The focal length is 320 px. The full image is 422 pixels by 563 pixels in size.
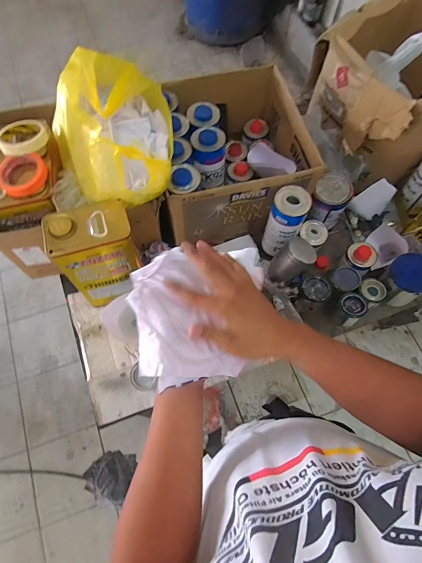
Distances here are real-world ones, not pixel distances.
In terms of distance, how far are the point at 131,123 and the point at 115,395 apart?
599mm

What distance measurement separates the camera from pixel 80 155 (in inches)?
27.55

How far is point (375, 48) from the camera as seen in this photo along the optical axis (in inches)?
35.38

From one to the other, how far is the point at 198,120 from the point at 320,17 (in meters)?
1.898

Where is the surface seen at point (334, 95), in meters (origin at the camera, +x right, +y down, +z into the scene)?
(0.318, -0.475, 0.890)

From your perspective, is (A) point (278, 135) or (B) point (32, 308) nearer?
(A) point (278, 135)

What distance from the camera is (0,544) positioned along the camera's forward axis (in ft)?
3.633

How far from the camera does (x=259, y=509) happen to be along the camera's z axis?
27.3 centimetres

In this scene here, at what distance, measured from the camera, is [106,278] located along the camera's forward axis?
2.356ft

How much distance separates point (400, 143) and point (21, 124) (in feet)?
2.877

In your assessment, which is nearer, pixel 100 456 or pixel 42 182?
pixel 42 182

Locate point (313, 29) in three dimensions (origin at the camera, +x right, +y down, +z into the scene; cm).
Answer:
(62.9, -155.2, 217.5)

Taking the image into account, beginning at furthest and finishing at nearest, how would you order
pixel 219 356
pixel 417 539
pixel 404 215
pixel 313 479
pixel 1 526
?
1. pixel 1 526
2. pixel 404 215
3. pixel 219 356
4. pixel 313 479
5. pixel 417 539

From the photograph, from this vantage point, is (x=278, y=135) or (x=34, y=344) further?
(x=34, y=344)

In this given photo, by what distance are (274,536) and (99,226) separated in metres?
0.583

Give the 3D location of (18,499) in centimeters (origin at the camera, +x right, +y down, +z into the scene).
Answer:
(-77.3, 87.3, 117.3)

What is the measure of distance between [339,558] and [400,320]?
1.536 metres

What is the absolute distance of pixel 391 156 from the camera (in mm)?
867

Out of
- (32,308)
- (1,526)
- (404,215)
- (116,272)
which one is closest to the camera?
(116,272)

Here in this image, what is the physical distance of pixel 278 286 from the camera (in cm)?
77.3

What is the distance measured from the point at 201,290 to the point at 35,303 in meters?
1.386

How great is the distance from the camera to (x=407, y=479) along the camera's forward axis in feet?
0.840

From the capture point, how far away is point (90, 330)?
78.4 cm
